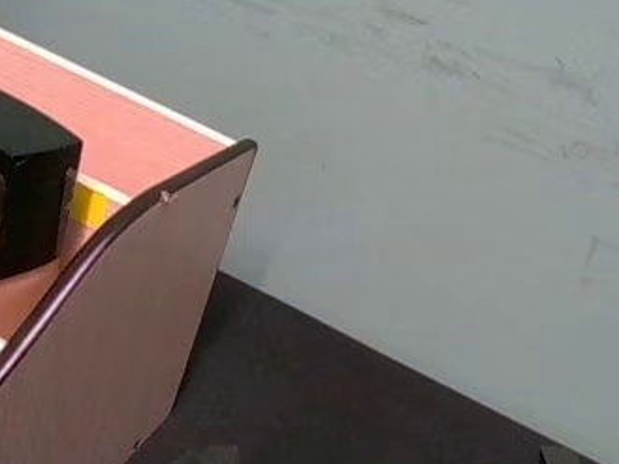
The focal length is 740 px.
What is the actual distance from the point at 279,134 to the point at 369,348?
5.31 inches

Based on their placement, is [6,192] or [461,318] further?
[461,318]

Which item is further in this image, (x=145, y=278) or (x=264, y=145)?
(x=264, y=145)

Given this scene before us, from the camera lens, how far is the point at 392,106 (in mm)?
396

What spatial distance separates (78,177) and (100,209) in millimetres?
12

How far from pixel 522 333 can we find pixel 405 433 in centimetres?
9.1

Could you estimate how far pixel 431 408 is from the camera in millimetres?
399

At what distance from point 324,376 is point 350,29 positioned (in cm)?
18.5

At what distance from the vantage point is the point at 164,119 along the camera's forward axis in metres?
0.282

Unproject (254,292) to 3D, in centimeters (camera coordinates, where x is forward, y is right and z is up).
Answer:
(44.7, -3.2, -3.6)

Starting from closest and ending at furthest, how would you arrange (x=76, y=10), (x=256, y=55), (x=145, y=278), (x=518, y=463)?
1. (x=145, y=278)
2. (x=518, y=463)
3. (x=256, y=55)
4. (x=76, y=10)

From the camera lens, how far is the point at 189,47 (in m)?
0.429

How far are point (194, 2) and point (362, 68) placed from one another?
0.340 feet

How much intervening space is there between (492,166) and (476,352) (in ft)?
0.363

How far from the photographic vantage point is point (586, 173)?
0.370m

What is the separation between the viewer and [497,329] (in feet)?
1.360

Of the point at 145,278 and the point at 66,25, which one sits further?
the point at 66,25

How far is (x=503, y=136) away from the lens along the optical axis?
38.0 centimetres

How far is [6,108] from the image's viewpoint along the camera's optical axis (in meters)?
0.215

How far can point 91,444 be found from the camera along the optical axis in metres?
0.259

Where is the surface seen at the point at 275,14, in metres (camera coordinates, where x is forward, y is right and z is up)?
(0.404, -0.018, 0.118)

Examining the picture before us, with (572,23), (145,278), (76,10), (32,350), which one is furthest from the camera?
(76,10)

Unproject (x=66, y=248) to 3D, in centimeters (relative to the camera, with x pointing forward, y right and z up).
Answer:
(24.3, -7.8, -0.5)
